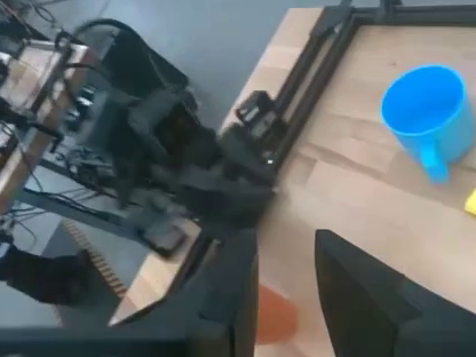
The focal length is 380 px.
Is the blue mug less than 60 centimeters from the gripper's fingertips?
yep
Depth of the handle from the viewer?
The camera is 38.2 centimeters from the handle.
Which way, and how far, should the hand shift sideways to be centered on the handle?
About 17.1 centimeters to the right.
